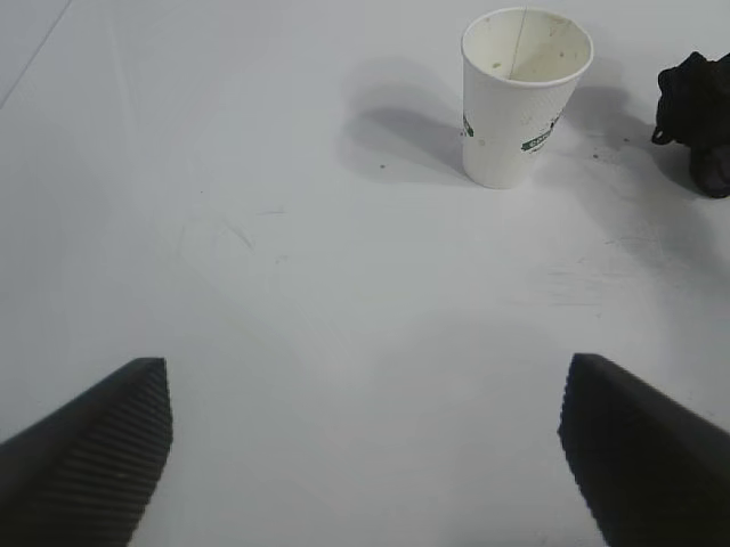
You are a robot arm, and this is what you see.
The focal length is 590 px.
How far away does the cup sit from the point where this was shot? Use centimetres.
approx. 40.0 cm
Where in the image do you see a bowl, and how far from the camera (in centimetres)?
bowl not visible
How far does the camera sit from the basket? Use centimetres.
not in the image
Measure the straight-line distance from the spot at <702, 350> to the spot at <681, 135>. Use centimetres.
approx. 18.2 cm
